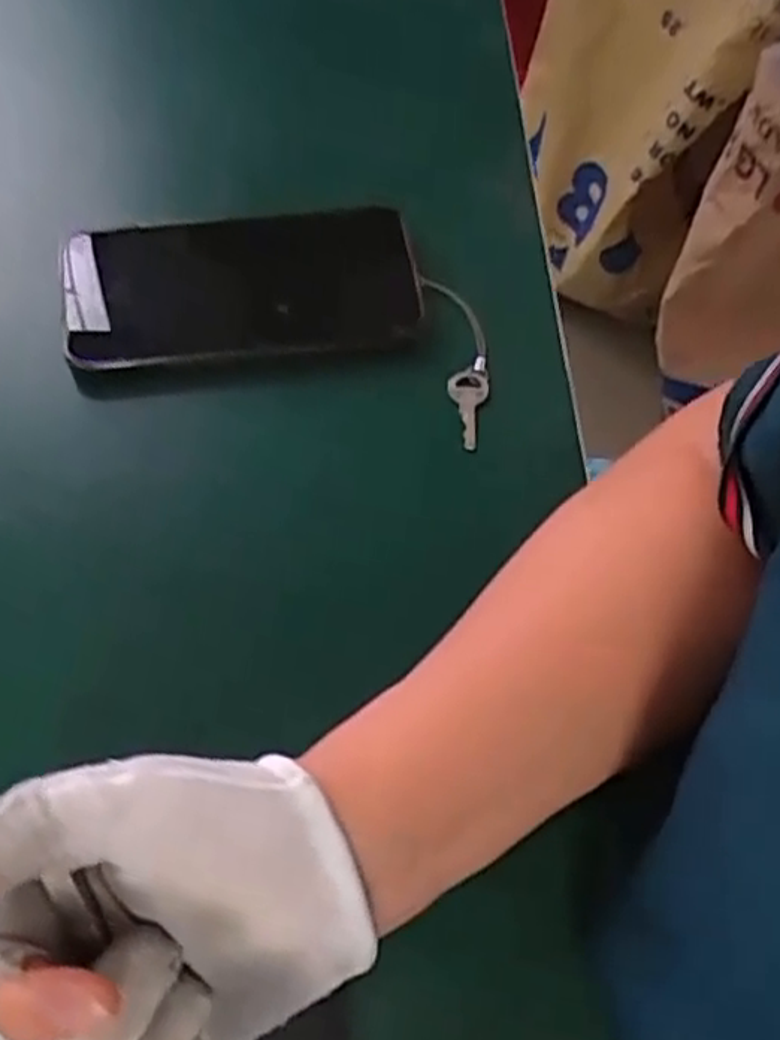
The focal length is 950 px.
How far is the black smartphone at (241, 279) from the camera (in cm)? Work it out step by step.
Edges: (63, 304), (418, 274)
Physical span across the line of sight ~ 15.9 cm
Apparent span = sqrt((418 - 63)**2 + (304 - 274)**2) = 356 px
Depth = focal length * physical span / apparent span = 950 * 15.9 / 356 = 42.4 cm
